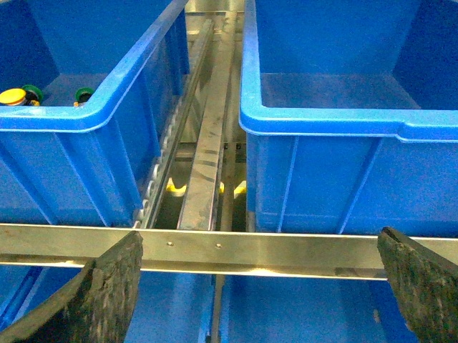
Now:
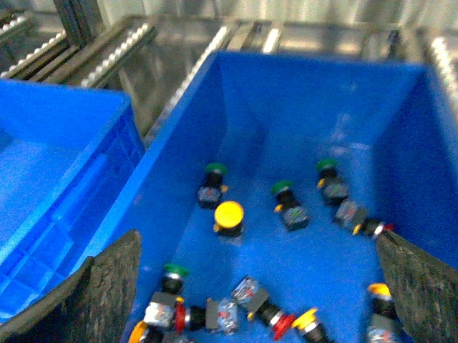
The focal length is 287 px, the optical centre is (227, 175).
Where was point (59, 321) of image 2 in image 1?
on the gripper
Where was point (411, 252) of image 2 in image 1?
on the gripper
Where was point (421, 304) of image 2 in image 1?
on the gripper
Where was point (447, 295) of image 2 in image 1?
on the gripper
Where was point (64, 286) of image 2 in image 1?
on the gripper
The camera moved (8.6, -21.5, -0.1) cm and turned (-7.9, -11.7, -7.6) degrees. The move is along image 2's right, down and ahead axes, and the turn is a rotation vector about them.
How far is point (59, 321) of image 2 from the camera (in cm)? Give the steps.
In image 1: it moves with the camera, so can't triangulate
Depth by eye ≈ 6.3 cm
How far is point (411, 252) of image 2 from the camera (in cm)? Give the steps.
In image 1: it moves with the camera, so can't triangulate
Depth by eye ≈ 8.7 cm
